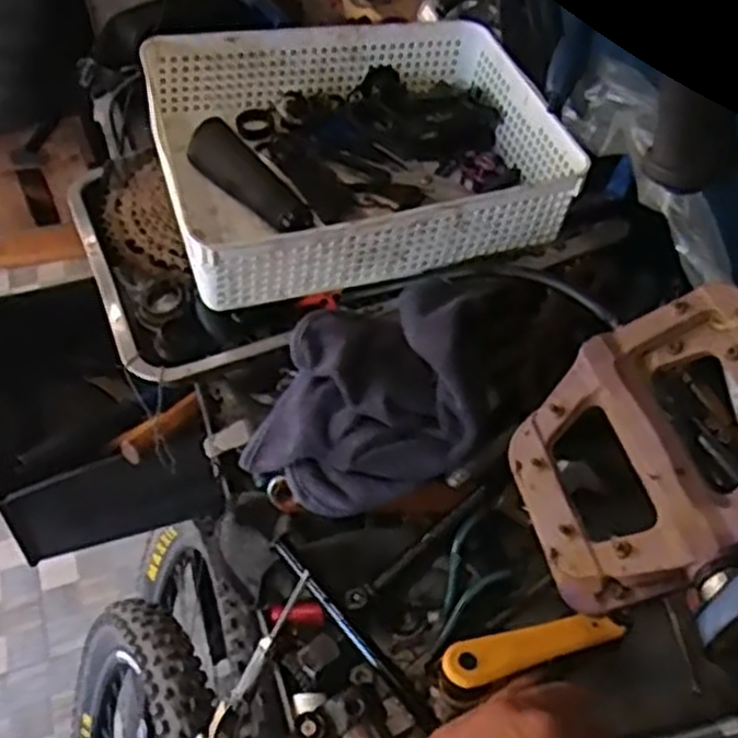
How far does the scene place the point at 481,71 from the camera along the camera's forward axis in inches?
31.06

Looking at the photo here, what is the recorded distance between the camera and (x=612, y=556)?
0.28 m

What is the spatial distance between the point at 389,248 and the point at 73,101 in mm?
1385

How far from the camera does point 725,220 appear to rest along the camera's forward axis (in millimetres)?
653

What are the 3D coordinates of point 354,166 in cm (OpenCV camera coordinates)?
(-1.3, -18.4, 75.7)

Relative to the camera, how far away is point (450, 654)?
0.53 metres

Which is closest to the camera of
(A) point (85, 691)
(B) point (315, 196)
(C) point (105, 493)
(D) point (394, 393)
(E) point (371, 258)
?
(D) point (394, 393)

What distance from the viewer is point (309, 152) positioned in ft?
2.37

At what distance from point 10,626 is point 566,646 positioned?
4.107 feet

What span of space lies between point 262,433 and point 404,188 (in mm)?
256

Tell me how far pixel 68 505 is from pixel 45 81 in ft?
3.81

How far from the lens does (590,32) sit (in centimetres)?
62.3

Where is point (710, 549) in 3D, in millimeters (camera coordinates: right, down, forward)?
(105, 55, 257)

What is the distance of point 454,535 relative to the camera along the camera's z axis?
0.58m

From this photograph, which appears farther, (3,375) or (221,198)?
(3,375)

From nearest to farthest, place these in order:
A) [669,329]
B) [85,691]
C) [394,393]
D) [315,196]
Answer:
[669,329], [394,393], [315,196], [85,691]

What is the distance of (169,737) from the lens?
754mm

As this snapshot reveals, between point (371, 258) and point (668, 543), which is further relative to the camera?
point (371, 258)

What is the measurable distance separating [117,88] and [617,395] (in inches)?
35.38

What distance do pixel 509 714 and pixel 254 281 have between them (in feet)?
1.14

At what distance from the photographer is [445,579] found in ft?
1.91

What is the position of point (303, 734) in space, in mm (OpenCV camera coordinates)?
(-38, 213, 486)

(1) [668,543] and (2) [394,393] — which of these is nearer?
(1) [668,543]
